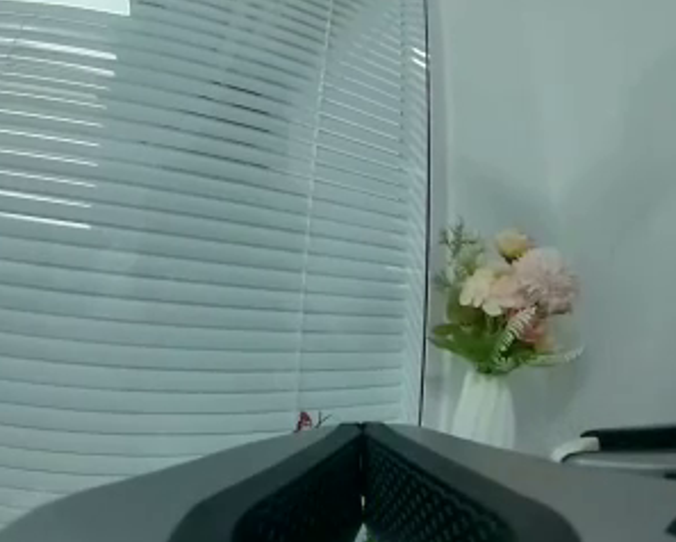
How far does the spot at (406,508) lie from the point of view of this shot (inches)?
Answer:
3.1
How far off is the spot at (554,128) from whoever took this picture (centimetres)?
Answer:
56.1
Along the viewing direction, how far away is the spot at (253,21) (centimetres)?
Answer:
38.1
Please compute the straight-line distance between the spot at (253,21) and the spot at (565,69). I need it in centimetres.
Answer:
58.1
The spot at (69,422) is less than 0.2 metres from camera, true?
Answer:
No.
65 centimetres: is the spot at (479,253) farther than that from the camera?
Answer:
No.
